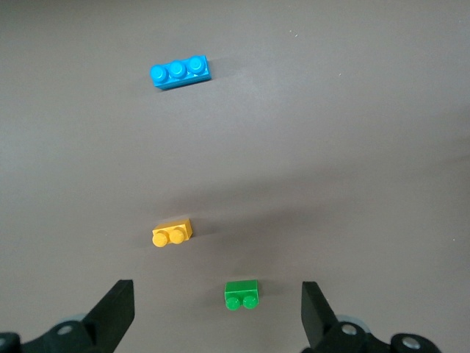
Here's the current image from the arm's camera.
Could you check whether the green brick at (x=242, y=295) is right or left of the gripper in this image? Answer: right
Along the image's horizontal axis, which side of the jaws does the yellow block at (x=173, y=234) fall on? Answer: left
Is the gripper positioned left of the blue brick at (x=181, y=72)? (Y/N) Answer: N
